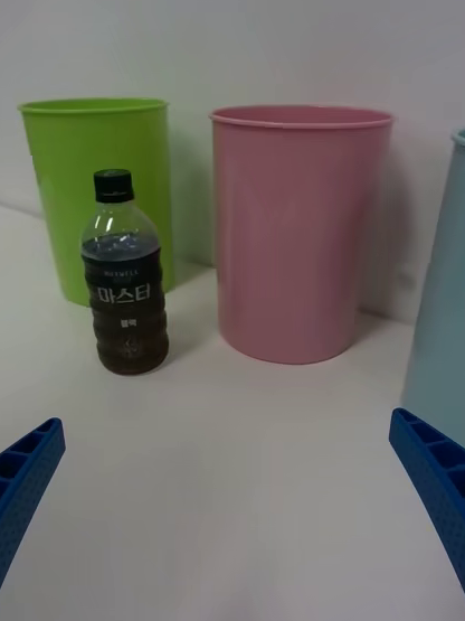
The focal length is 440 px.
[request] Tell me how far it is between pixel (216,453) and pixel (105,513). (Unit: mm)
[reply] Best guess: 87 mm.
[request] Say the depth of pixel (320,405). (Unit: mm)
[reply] Estimated at 378 mm.
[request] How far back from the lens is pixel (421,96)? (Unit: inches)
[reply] The depth is 15.8 in.
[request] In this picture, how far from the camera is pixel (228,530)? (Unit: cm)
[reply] It's 27.7 cm away.
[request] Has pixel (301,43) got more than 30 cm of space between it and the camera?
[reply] Yes
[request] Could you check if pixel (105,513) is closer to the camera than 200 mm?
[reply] No
